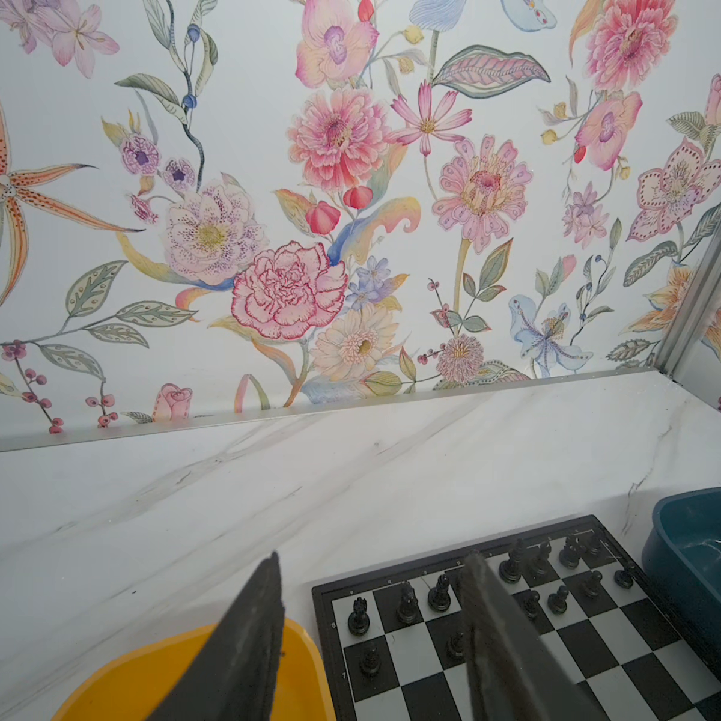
**Which half of the frame is the better place to drop a tool that must not touch the tiny black pawn at (x=557, y=599), left or right?**
left

**To keep clear of the tiny black pawn at (x=557, y=599), which way should the gripper head, right or left, from the camera's view?**
left

